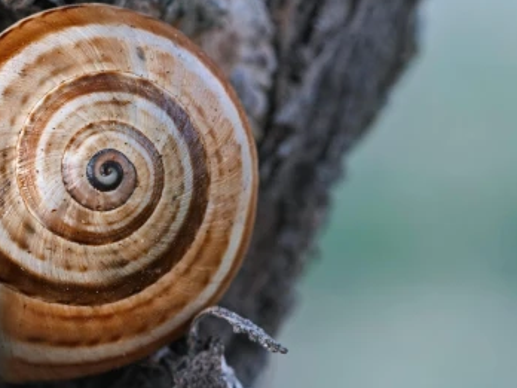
distance camera to the snail shell near (94, 189):
7 cm
